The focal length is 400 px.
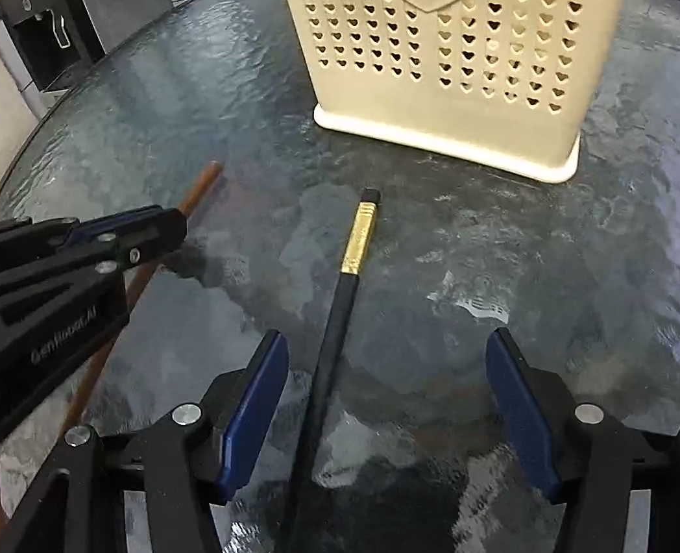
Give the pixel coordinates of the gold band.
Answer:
(359, 237)

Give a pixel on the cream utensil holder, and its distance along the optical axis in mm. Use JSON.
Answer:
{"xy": [449, 7], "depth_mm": 110}

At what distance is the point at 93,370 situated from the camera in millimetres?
149

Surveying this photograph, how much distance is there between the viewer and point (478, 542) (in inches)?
3.79

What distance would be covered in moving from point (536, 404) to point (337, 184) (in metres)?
0.129

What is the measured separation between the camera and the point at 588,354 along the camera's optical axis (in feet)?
0.384

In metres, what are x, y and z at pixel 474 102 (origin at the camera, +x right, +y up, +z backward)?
(0.053, 0.069, -0.142)

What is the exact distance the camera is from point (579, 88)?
0.370 ft

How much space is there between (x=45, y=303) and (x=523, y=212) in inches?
6.62

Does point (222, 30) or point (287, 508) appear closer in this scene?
point (287, 508)

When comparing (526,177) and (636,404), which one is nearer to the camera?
(636,404)

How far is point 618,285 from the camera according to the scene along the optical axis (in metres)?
0.126

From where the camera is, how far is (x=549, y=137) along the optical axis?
0.139m

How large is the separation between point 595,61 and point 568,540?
5.42 inches

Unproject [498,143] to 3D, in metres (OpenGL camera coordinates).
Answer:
(0.068, 0.056, -0.155)

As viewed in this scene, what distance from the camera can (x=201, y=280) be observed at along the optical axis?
0.532ft

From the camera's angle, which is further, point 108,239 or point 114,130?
point 114,130

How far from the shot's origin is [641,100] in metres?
0.175
